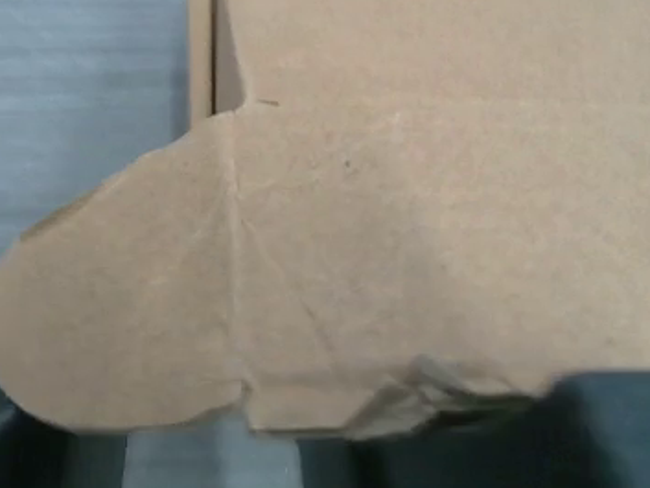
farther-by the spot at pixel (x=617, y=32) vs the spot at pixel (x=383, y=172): 0.050 m
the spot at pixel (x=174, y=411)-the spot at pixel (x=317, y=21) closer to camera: the spot at pixel (x=174, y=411)
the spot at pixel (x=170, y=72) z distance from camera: 0.205 m
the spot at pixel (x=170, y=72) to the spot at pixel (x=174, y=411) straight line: 0.158 m
